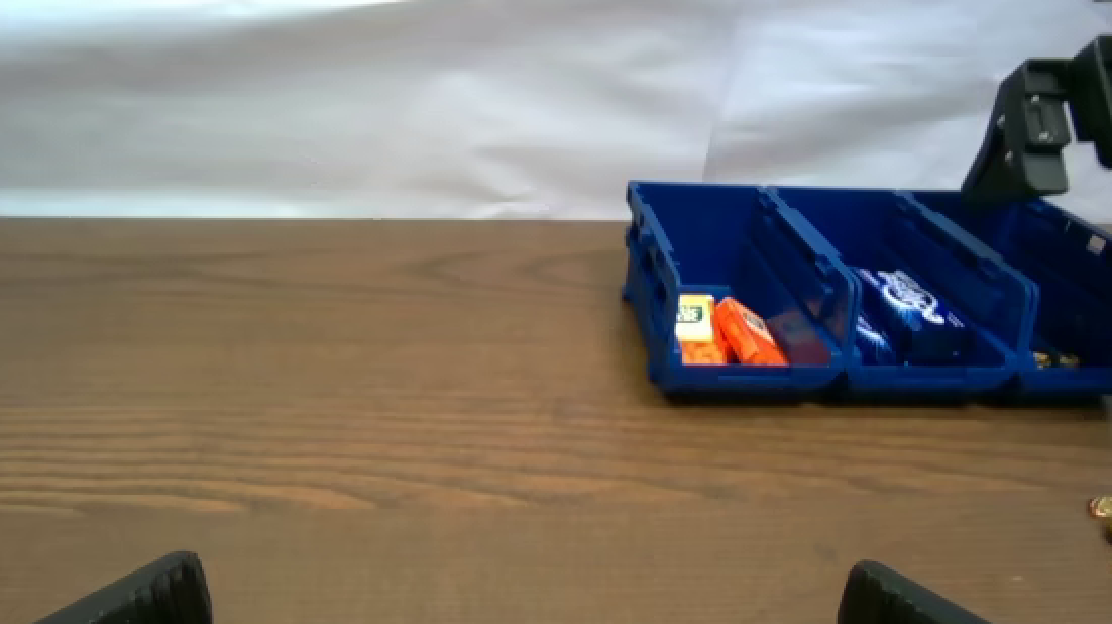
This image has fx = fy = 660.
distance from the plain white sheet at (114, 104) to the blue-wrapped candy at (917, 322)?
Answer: Approximately 63.0 centimeters
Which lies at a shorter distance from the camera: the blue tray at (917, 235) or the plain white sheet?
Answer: The blue tray
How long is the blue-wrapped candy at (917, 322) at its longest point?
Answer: Approximately 8.3 centimeters
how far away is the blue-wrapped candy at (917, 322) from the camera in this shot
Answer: Approximately 38.2 centimeters
